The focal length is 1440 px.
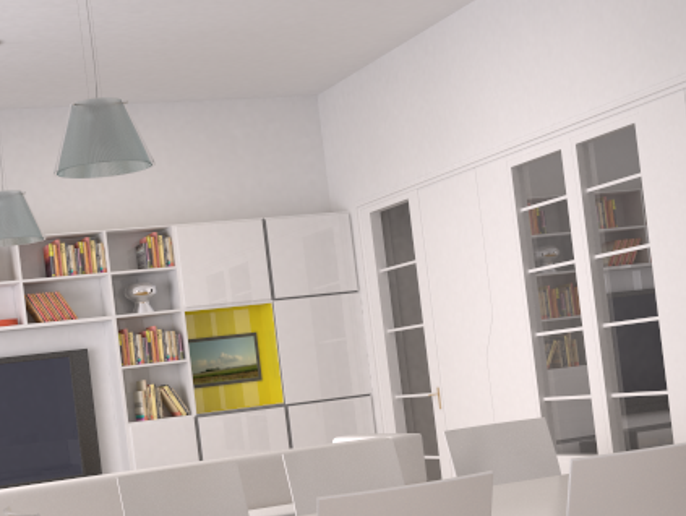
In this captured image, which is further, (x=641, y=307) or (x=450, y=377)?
(x=450, y=377)

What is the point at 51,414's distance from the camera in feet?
35.0

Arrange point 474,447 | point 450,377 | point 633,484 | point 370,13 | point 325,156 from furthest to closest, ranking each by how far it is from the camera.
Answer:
1. point 325,156
2. point 450,377
3. point 370,13
4. point 474,447
5. point 633,484

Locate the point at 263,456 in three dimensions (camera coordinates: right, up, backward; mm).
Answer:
(-394, -983, -7058)

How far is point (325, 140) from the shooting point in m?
12.0

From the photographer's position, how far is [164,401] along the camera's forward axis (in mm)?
11015

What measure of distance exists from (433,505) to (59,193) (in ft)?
26.4

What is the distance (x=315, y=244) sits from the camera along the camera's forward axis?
11442 millimetres

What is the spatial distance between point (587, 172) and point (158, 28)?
9.31 ft

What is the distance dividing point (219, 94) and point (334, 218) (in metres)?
1.34

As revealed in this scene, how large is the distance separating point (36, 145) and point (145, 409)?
2.20m

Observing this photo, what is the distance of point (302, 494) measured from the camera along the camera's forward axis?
5.48 m

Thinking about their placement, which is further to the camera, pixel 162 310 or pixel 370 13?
pixel 162 310

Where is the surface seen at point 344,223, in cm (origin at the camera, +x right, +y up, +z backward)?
(1, 27, -1156)

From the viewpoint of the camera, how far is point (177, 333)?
36.5ft

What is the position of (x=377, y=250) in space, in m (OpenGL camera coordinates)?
(0.26, 0.05, -11.23)

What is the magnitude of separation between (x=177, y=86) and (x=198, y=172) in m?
0.84

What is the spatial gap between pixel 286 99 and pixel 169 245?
173 centimetres

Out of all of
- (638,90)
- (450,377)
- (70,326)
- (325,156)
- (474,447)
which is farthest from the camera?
(325,156)

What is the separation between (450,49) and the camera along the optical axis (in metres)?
9.88

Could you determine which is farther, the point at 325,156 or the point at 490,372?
the point at 325,156

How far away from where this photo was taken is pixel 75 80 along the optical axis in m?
10.3

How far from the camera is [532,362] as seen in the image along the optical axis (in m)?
9.18
